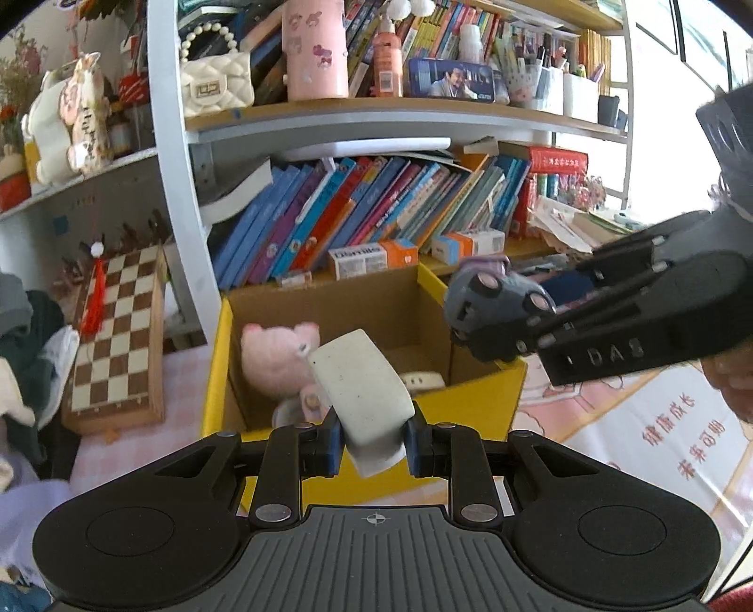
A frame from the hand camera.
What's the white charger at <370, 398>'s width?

2.7 centimetres

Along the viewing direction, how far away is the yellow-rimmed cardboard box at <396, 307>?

43.6 centimetres

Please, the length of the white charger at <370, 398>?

5.7 centimetres

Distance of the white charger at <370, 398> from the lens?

12.7 centimetres

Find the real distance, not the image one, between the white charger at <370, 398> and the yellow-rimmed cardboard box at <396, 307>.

31.4 centimetres

